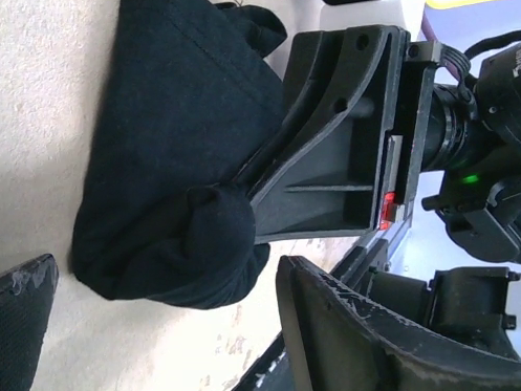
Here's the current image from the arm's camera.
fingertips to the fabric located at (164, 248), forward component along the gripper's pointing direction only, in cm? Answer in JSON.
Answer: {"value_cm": 1.4}
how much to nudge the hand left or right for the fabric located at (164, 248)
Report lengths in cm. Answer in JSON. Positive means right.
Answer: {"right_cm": -0.4}
